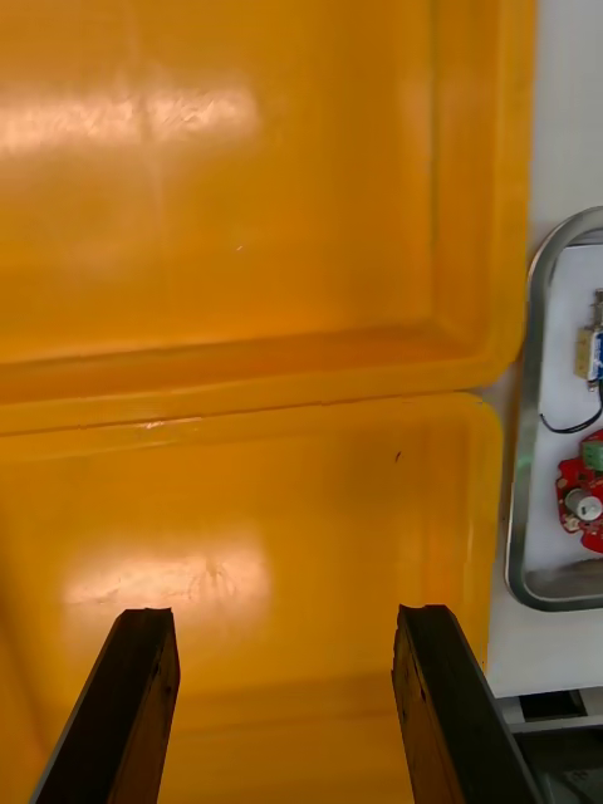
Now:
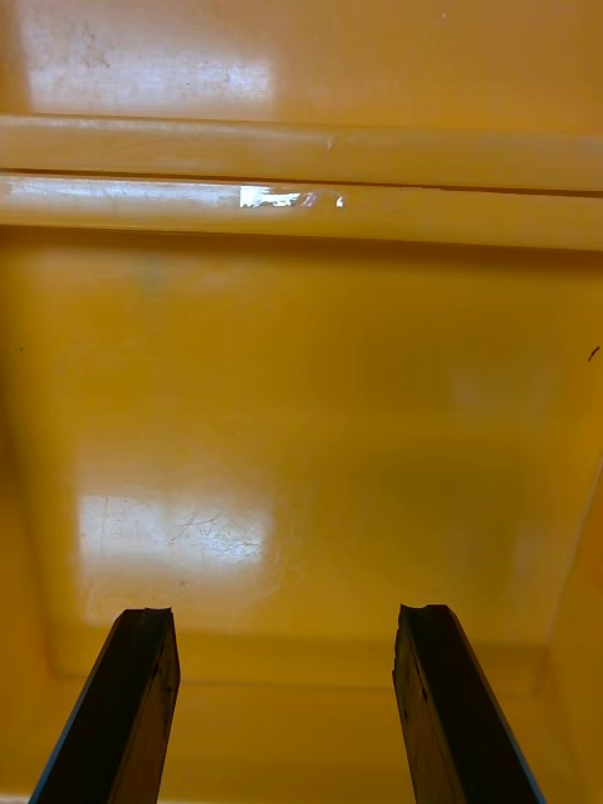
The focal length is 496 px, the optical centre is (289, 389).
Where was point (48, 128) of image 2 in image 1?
out of view
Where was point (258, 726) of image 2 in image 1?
[207, 764]
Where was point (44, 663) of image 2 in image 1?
[34, 742]
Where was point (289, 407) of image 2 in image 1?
[186, 524]
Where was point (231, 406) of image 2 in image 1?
[144, 529]
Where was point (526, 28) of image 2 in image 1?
[292, 266]
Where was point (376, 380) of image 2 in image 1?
[244, 497]
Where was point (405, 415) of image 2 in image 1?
[271, 517]
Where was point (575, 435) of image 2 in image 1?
[398, 512]
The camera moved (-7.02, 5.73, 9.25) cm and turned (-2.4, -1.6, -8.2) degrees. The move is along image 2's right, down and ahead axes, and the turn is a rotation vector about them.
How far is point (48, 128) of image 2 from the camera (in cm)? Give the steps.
Match in image 1: out of view, so can't triangulate
Depth ~ 14.2 cm
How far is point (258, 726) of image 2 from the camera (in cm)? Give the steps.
Match in image 1: (207, 764)
Lens distortion: too large to triangulate
Depth ~ 28.3 cm
